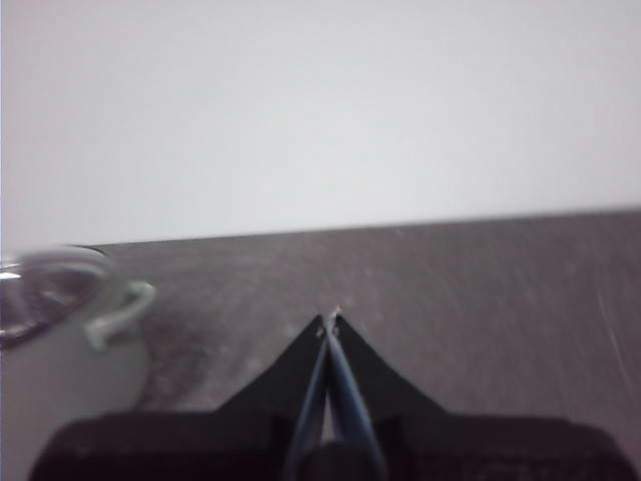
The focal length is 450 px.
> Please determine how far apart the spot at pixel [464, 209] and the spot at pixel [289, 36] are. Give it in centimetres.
Looks like 39.5 cm.
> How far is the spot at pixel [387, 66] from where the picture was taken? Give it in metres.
The spot at pixel [387, 66] sits about 0.689 m away.
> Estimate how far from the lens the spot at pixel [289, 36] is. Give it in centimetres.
Roughly 69.4 cm from the viewpoint.
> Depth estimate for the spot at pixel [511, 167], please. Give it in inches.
I'd estimate 28.3 in.
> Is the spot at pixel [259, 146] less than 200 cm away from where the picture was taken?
Yes
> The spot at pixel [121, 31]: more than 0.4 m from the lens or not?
Yes
